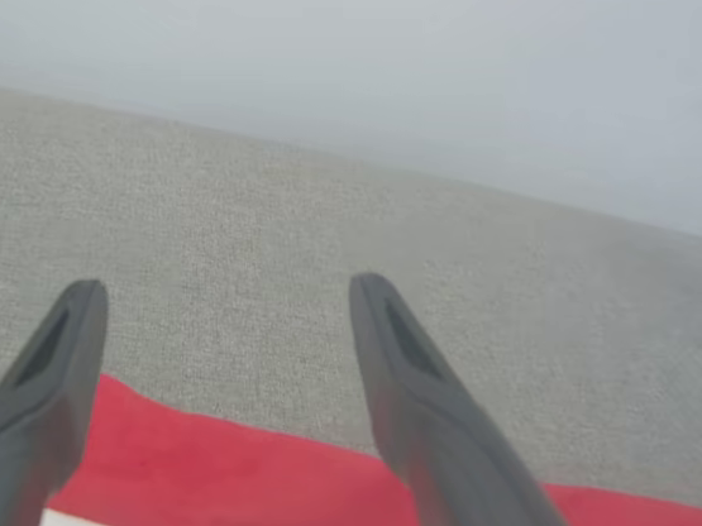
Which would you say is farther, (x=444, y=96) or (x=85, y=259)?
(x=444, y=96)

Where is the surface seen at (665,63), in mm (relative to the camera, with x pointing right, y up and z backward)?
(314, 202, -666)

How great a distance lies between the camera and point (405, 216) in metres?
0.418

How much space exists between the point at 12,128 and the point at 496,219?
331 mm

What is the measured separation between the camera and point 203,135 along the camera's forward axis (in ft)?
1.393

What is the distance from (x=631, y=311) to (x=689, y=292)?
0.078 metres

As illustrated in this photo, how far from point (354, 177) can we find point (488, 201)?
10.7 cm

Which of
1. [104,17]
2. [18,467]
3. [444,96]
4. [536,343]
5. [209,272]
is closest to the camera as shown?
[18,467]

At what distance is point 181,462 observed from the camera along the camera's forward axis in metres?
0.213

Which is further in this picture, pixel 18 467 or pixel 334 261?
pixel 334 261

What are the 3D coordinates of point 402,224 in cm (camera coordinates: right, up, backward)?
(3.2, 2.6, -40.9)

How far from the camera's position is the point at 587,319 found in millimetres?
396

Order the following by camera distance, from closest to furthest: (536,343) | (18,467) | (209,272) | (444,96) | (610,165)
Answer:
1. (18,467)
2. (209,272)
3. (536,343)
4. (444,96)
5. (610,165)

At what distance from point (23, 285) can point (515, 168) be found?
57.3 cm

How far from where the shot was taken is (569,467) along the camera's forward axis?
0.298m

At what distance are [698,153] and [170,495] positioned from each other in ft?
2.402

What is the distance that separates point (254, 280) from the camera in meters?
0.317

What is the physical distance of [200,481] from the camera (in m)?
0.211

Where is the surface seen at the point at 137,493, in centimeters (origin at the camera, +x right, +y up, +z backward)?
(-7.1, -7.7, -20.0)

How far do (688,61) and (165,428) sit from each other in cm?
66.1

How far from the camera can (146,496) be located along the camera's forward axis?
200 mm

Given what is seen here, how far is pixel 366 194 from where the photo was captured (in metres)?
0.426

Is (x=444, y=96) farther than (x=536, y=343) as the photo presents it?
Yes
